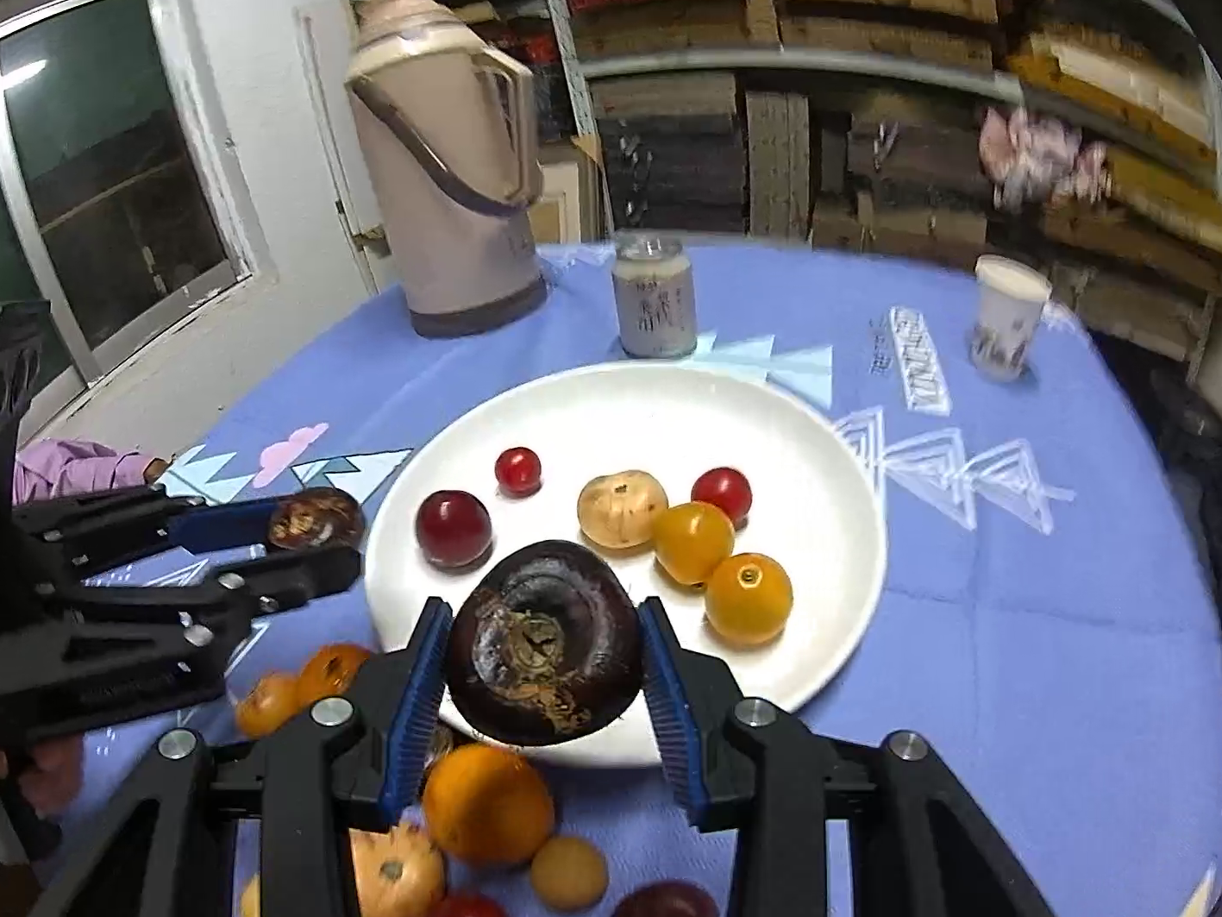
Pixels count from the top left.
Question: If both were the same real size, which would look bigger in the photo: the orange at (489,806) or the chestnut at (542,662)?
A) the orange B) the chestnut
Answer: B)

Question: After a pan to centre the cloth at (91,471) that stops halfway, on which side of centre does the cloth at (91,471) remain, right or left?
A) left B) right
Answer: A)

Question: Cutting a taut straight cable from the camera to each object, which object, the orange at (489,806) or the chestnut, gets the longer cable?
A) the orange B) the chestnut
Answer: A)

